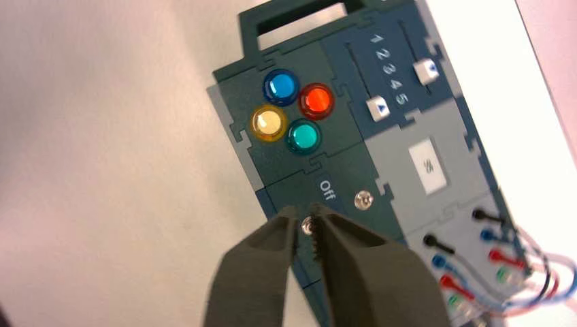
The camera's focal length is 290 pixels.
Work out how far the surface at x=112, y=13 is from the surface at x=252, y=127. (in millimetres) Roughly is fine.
221 millimeters
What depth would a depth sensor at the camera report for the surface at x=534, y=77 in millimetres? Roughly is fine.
375 millimeters
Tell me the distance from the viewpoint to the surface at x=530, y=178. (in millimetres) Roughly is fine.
376 millimeters
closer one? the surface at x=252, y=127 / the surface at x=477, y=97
the surface at x=252, y=127
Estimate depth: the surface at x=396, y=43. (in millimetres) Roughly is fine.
263 millimeters
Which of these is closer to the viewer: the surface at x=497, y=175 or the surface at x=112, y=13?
the surface at x=112, y=13
